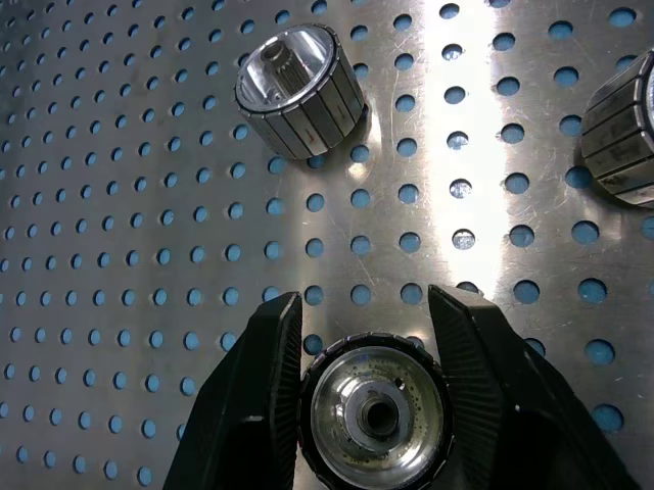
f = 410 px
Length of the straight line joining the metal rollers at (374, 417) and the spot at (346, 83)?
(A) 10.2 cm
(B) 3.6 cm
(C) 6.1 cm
A
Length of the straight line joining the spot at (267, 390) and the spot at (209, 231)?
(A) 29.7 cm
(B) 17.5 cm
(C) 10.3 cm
C
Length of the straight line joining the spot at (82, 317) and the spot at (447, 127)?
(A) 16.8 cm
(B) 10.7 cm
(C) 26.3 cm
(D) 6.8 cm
A
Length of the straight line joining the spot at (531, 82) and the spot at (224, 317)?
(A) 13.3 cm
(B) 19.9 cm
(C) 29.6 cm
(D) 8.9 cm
A
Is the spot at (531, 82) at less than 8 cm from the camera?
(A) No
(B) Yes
A
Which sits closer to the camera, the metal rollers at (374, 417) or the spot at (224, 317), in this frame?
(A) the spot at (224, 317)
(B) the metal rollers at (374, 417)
B
